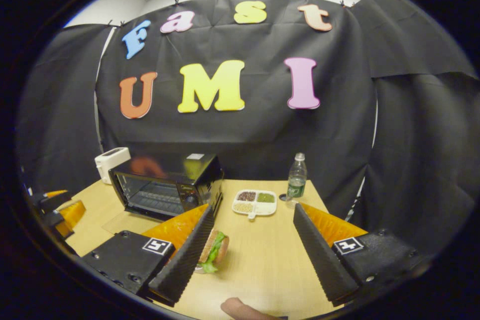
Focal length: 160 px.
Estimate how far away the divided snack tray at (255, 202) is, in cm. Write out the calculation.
True size ≈ 16.6 cm
Opposite edges: (232, 204), (277, 204)
Size in pixels = 277 - 232 = 45 px
Distance from the camera = focal length · true size / size in pixels = 160 · 16.6 / 45 = 59.0 cm
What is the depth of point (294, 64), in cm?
70.7
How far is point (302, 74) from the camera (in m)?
0.714
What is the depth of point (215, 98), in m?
0.770
